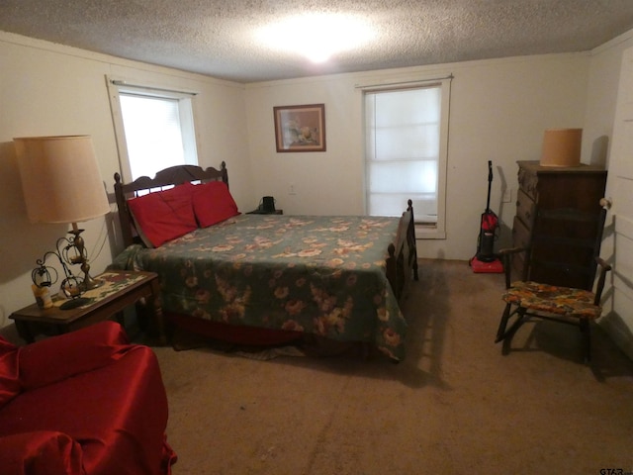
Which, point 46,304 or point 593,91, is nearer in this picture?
point 46,304

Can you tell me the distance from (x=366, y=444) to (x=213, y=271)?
146cm

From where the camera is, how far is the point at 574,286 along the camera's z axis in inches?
117

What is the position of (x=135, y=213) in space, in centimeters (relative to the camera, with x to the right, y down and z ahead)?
(-143, -19, 294)

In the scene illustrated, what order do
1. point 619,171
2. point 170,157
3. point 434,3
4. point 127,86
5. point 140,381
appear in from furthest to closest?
point 170,157 → point 127,86 → point 619,171 → point 434,3 → point 140,381

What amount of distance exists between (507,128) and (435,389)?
295cm

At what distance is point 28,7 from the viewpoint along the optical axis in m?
1.85

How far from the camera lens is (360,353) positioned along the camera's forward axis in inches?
97.0

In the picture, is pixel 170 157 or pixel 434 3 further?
pixel 170 157

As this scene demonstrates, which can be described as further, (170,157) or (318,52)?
(170,157)

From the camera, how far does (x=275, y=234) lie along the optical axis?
323cm

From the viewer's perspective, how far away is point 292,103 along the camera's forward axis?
450 centimetres

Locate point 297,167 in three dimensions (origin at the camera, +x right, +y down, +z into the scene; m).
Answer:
(-0.24, -0.89, 4.72)

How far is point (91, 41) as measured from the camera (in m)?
2.51

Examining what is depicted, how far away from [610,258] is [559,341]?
67 centimetres

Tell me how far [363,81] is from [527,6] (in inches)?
85.2

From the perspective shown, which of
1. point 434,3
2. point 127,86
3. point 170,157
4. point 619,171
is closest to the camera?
point 434,3

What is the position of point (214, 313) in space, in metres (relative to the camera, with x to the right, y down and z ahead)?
(-0.72, 0.53, 2.63)

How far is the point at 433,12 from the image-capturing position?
2207 millimetres

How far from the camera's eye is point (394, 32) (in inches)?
103

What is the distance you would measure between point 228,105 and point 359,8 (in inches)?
105

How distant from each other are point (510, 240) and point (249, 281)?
305 cm

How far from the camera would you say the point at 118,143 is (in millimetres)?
3004
